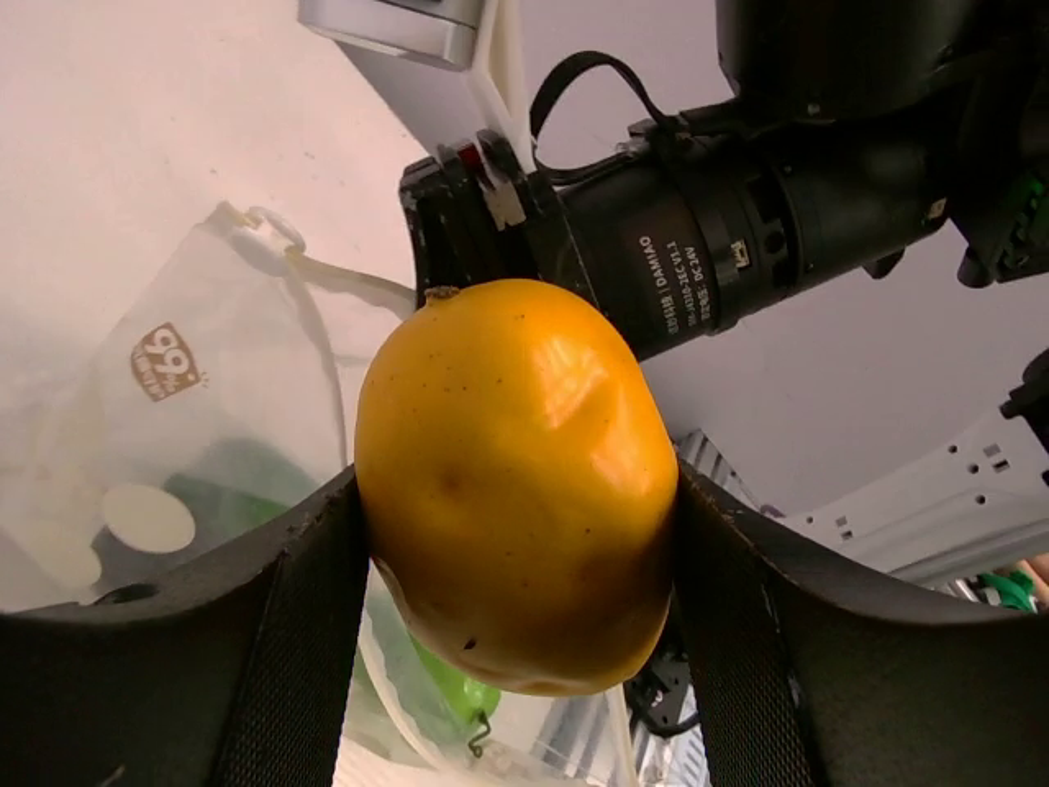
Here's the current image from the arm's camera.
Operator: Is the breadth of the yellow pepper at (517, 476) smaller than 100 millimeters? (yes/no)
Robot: Yes
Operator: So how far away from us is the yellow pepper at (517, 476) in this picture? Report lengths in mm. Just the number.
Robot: 109
